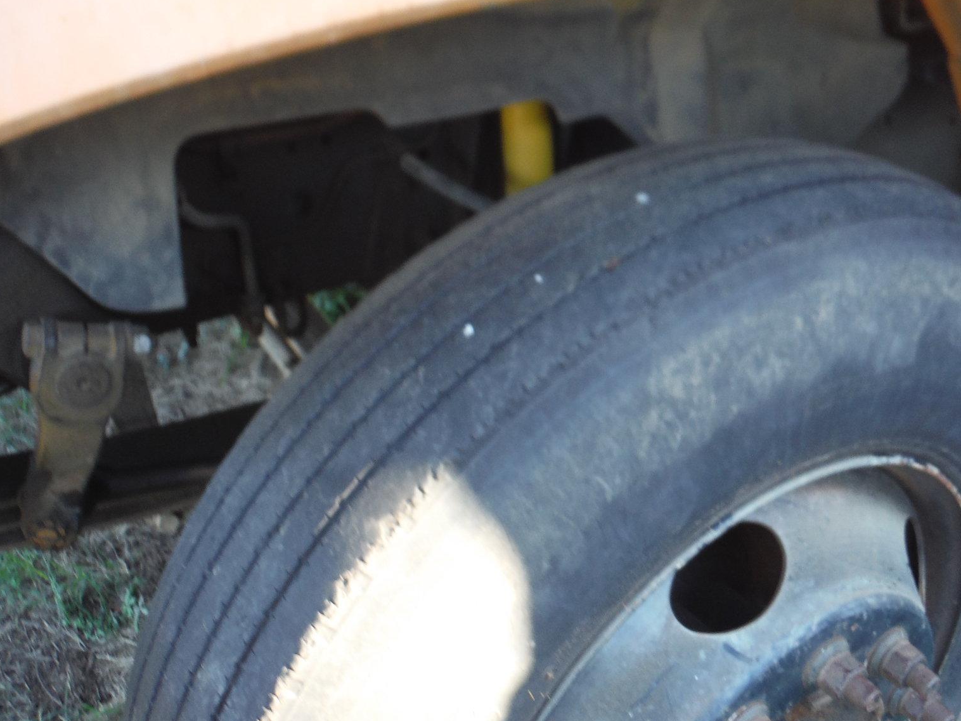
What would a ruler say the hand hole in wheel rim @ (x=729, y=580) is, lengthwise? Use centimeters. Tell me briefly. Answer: 9.0 cm or so.
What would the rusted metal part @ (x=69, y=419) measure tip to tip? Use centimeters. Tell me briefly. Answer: It's about 15.1 cm long.
